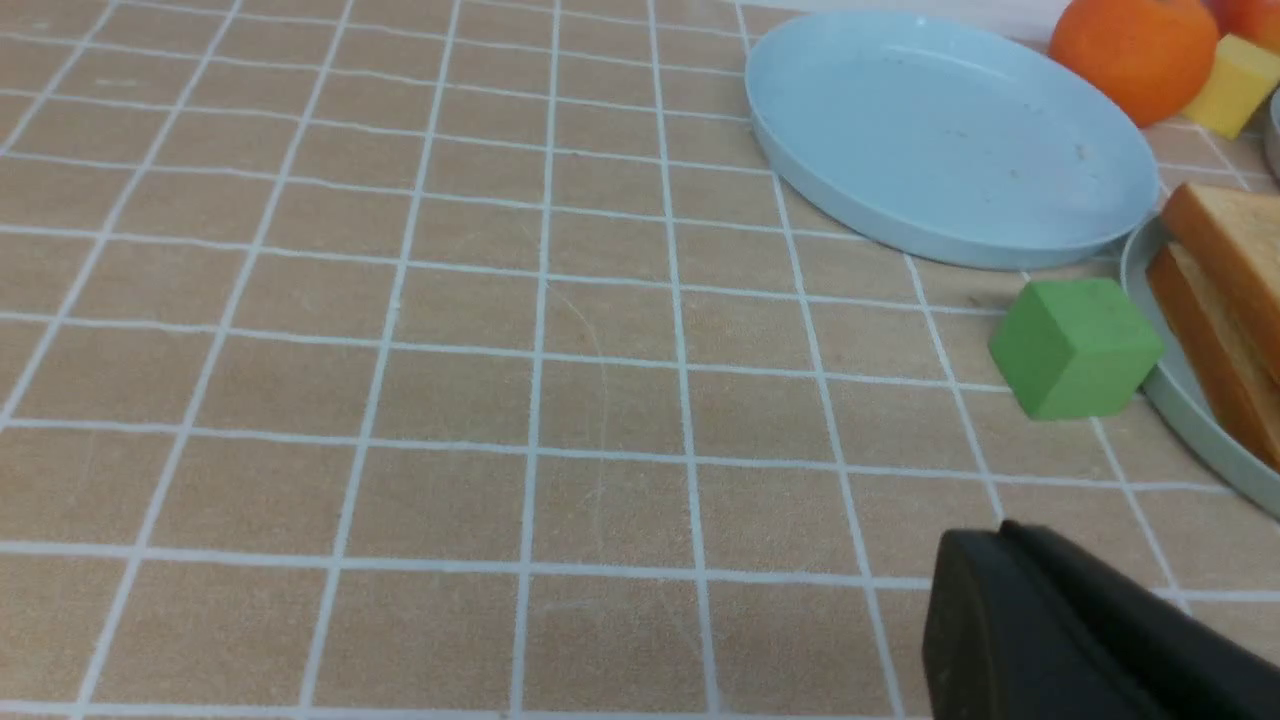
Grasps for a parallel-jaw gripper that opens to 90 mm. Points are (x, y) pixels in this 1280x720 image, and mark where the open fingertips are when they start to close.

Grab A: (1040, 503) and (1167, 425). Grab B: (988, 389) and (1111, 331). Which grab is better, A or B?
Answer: B

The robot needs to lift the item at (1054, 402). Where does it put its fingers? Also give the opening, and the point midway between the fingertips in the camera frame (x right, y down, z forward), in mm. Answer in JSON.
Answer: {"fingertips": [[978, 286], [1070, 460]], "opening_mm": 81, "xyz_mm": [130, -2, 313]}

